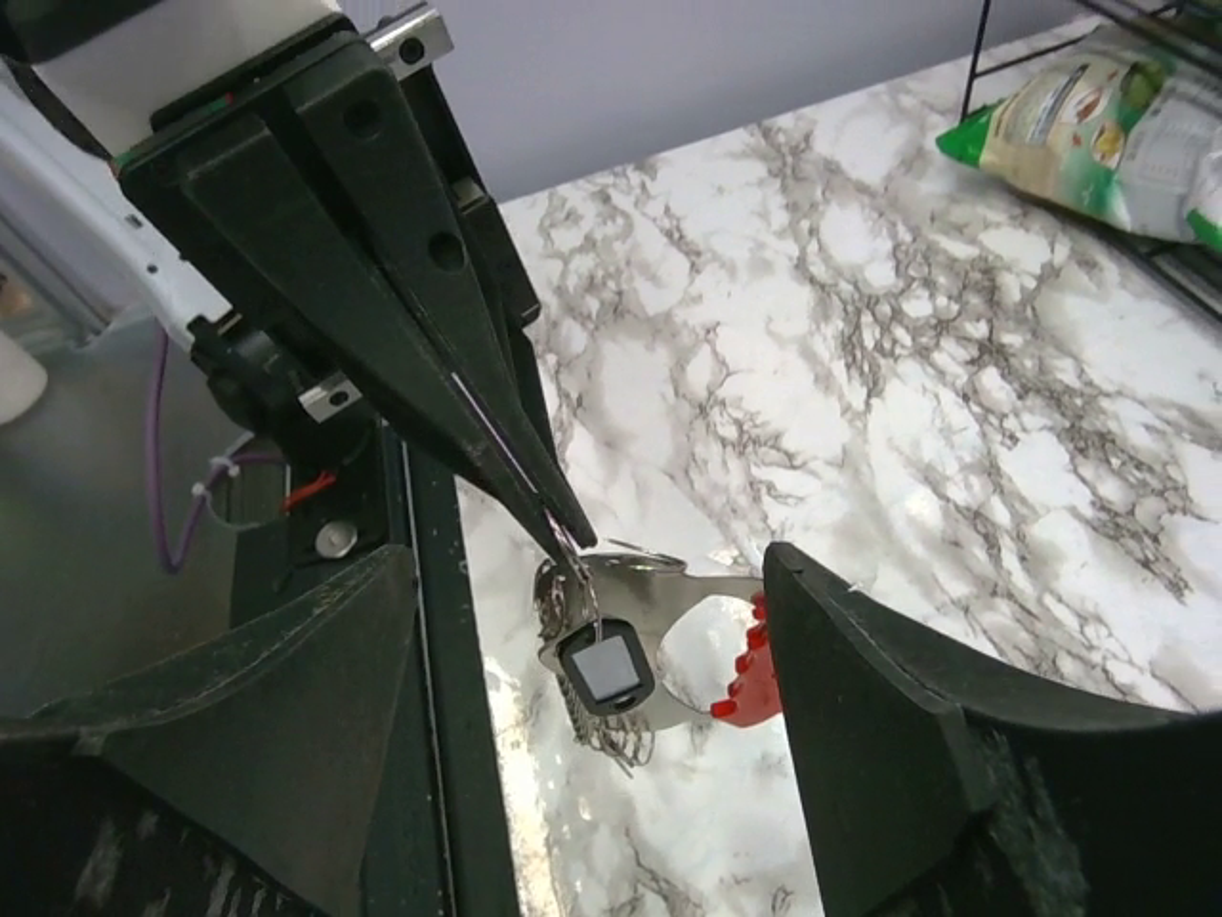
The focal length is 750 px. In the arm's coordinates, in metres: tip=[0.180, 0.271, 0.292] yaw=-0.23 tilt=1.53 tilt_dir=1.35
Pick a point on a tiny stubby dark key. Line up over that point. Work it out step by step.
Tiny stubby dark key: pixel (608, 669)
Spot straight below the gripper: (625, 662)
Offset right in the picture ≈ -0.005 m
Offset up in the picture ≈ -0.002 m
Picture right, in the arm's axes = (cos(yaw), sin(yaw)) = (cos(-0.23), sin(-0.23)) = (0.974, -0.228)
Picture up, in the arm's axes = (-sin(yaw), cos(yaw)) = (0.228, 0.974)
Move = offset right × picture right + offset up × picture up = -0.005 × (0.974, -0.228) + (-0.002) × (0.228, 0.974) = (-0.005, -0.001) m
Target = tip + move = (0.180, 0.271) + (-0.005, -0.001) = (0.175, 0.270) m
Length of the move = √((-0.005)² + (-0.001)²) = 0.005 m
Already lined up (within 0.02 m)? 0.005 < 0.02, so yes
